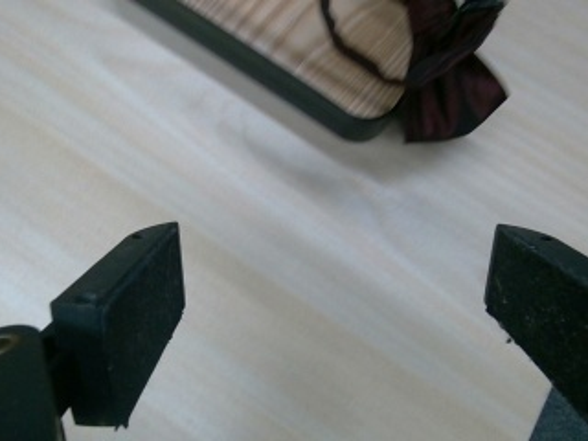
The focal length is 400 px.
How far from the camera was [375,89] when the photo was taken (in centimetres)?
22.6

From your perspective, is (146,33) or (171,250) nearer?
(171,250)

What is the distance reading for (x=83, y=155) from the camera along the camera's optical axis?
0.22m

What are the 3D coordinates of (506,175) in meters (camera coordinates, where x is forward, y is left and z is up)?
(0.226, -0.122, 0.026)

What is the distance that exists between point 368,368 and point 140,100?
19.0 cm

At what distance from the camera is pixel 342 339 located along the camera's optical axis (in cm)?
20.1

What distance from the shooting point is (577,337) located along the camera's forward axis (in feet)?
0.23

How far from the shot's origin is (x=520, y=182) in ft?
0.74

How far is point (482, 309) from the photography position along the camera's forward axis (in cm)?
20.8

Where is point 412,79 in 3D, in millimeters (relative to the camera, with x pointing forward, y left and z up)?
(200, -60, 71)

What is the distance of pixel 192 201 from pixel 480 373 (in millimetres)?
174

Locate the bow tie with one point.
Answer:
(449,85)

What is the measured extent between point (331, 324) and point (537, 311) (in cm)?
13.1

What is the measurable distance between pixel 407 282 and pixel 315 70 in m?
0.13

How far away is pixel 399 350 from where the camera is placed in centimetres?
20.1

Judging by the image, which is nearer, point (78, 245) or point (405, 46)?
point (78, 245)

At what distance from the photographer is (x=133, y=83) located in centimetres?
22.8

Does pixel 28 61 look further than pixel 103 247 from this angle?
Yes
